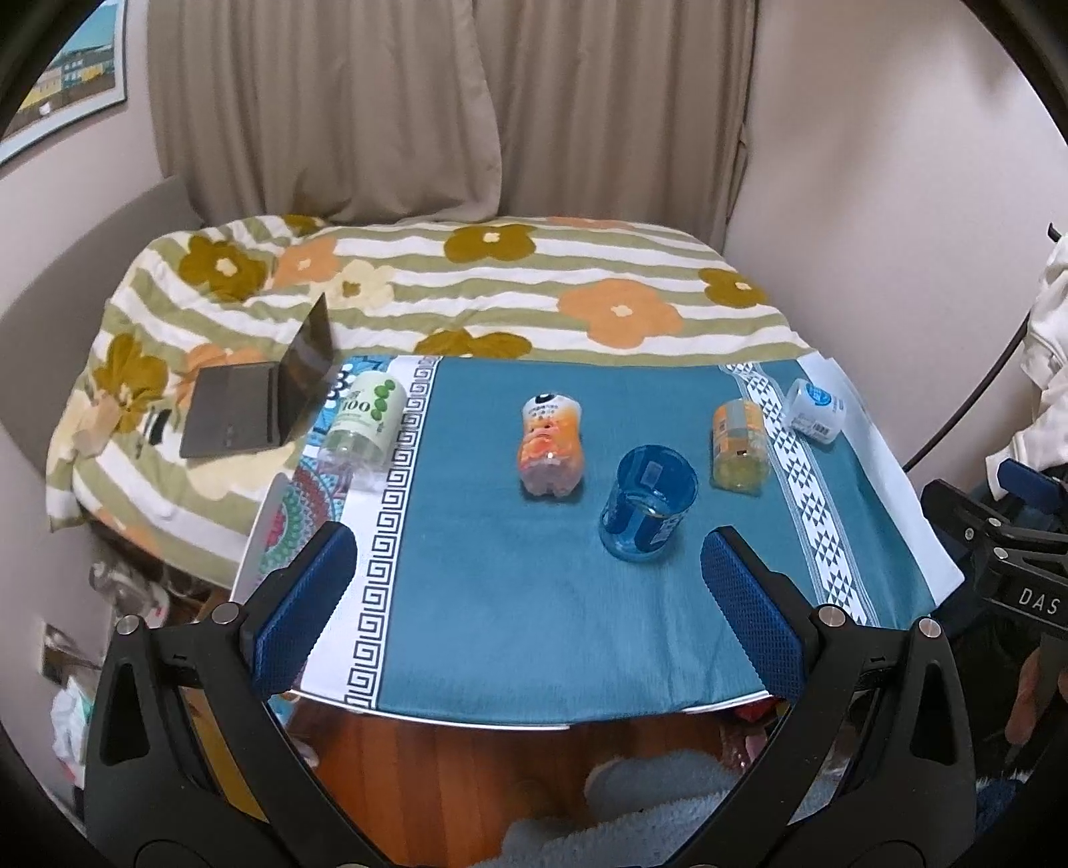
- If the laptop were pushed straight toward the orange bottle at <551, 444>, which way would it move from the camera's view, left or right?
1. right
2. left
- 1.
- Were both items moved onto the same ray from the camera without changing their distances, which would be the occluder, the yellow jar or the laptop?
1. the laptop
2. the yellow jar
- 2.
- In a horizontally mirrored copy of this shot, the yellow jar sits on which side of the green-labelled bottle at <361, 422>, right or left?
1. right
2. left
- 2.
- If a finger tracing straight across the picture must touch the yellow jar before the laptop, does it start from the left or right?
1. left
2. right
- 2.
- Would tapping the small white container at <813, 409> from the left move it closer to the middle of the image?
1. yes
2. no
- 2.
